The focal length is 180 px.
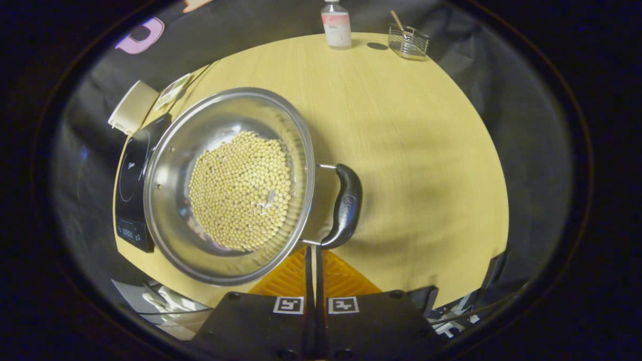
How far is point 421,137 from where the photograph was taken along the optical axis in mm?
218

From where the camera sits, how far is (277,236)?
7.87 inches

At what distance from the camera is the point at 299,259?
119 mm

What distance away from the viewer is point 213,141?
241mm

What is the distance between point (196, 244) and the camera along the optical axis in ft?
0.649

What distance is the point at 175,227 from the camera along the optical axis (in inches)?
7.85

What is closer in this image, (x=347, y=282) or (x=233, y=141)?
(x=347, y=282)

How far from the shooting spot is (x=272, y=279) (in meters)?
0.090

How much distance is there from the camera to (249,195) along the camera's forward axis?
0.726 feet

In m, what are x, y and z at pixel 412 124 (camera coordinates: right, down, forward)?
(0.142, -0.097, 0.225)

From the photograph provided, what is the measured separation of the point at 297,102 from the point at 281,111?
0.320 feet

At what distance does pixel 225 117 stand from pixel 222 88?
7.36 inches

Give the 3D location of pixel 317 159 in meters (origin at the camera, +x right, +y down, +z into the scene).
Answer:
(-0.005, -0.033, 0.228)

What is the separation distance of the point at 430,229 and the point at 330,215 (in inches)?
5.44

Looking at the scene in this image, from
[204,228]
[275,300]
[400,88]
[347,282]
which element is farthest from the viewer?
[400,88]

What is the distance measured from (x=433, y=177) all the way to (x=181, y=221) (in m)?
0.400

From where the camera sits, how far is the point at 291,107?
0.168 meters

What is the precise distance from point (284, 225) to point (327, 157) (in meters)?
0.115

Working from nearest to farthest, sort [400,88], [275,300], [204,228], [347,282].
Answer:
1. [275,300]
2. [347,282]
3. [204,228]
4. [400,88]

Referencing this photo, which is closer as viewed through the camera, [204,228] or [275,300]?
[275,300]

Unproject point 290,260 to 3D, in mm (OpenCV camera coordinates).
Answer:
(-23, 69, 116)

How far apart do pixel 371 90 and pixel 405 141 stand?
0.121 metres

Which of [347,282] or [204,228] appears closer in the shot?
[347,282]
